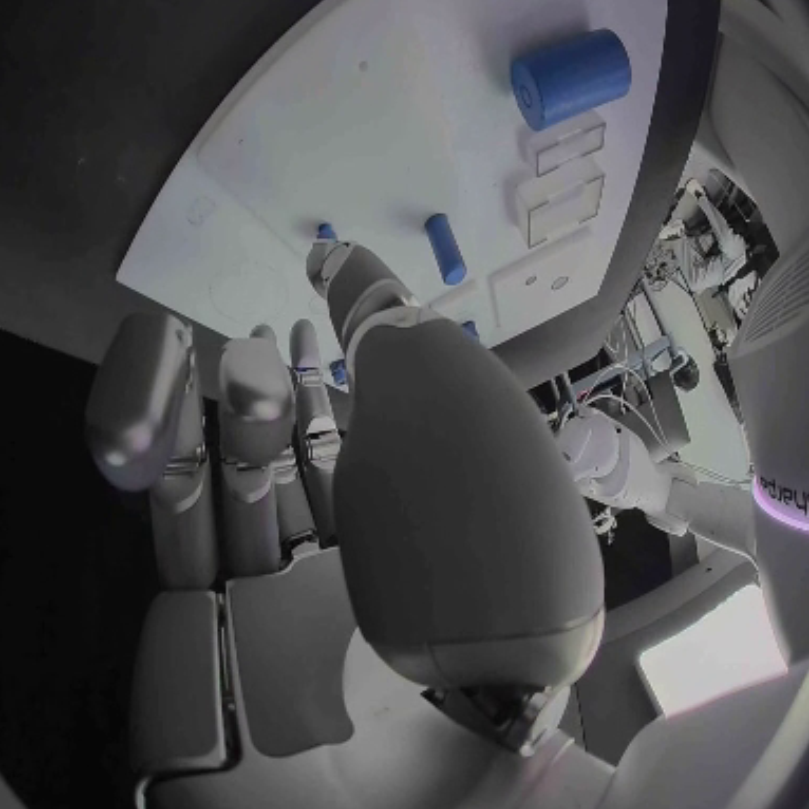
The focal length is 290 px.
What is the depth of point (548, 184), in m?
0.153
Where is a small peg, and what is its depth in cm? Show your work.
Location: (446, 246)
Opposite edges: (433, 214), (458, 284)
Apparent size = √((458 − 433)² + (284 − 214)²) = 74 px
True size ≈ 4.0 cm
Depth = focal length × true size / apparent size = 290 × 4.0 / 74 = 15.7 cm
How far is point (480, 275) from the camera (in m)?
0.248
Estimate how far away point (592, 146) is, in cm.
13.2
